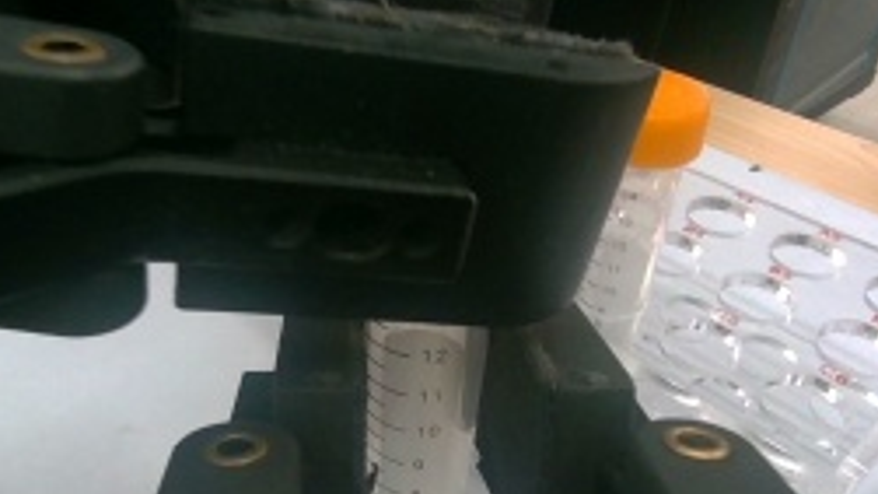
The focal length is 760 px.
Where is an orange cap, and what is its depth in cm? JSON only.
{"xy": [673, 131], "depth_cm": 14.1}
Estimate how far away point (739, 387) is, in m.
0.159
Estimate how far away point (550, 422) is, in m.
0.085
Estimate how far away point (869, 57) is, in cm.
163.8
